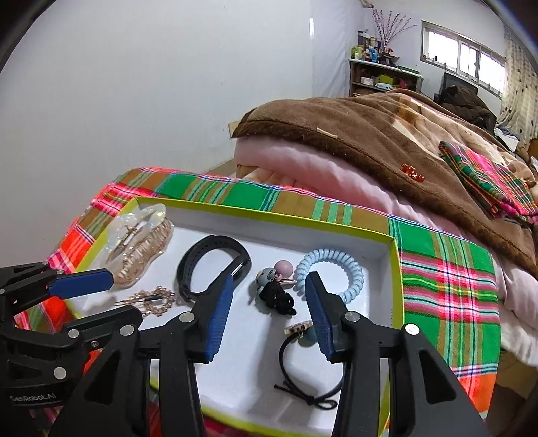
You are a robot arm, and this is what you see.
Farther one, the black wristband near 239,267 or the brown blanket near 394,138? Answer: the brown blanket
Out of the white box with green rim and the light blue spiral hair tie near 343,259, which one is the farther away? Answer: the light blue spiral hair tie
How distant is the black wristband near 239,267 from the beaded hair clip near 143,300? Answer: 9.4 centimeters
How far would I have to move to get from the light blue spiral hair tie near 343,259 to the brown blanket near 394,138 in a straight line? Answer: 38.4 centimeters
